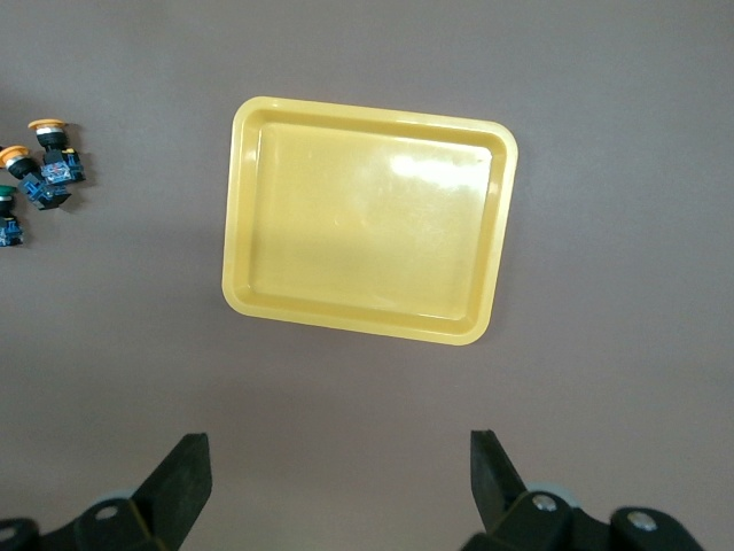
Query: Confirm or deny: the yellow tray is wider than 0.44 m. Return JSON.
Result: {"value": false}
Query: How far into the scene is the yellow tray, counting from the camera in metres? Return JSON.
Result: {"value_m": 0.549}
